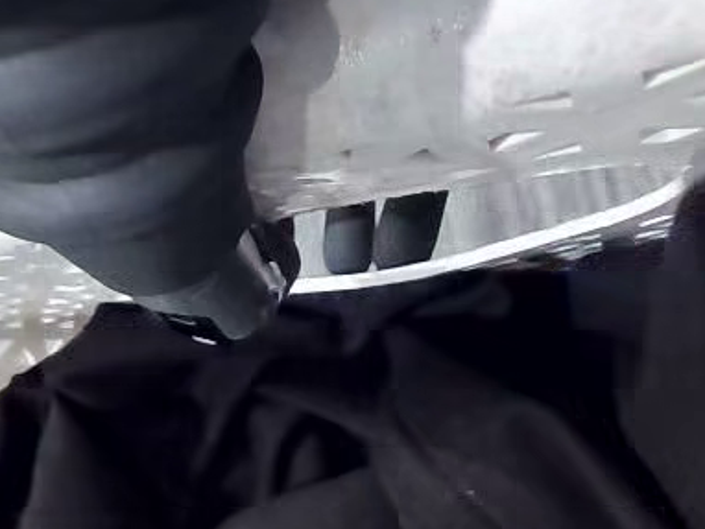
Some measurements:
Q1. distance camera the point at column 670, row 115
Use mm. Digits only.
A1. 76

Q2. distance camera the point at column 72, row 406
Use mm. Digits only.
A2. 151

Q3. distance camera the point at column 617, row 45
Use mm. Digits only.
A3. 65

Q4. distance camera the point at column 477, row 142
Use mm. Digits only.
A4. 80

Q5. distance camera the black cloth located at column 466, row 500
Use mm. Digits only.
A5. 126

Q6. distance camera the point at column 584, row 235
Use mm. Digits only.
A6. 127

